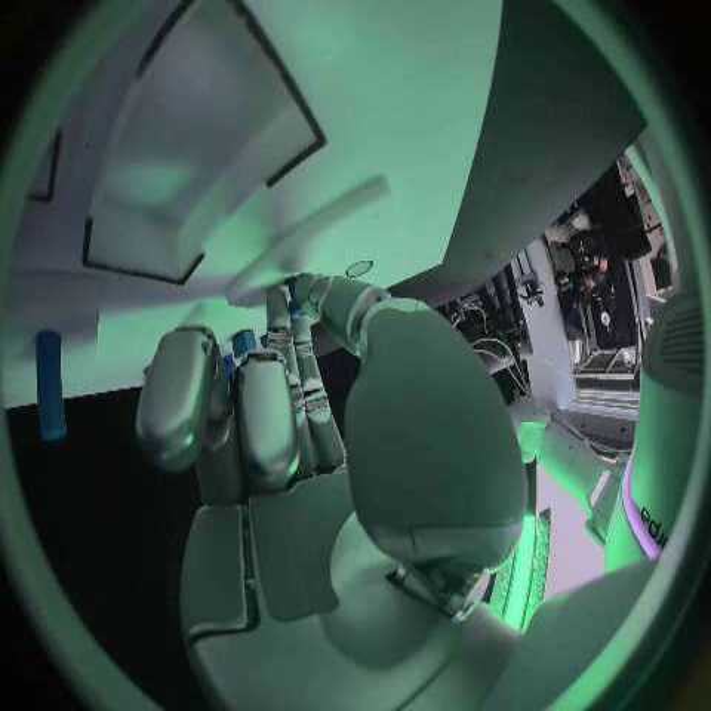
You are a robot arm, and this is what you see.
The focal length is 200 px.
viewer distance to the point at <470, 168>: 8.3 centimetres.
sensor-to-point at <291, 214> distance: 7.9 centimetres.
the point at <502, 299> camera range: 47.3 centimetres.
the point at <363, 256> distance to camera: 13.9 centimetres.
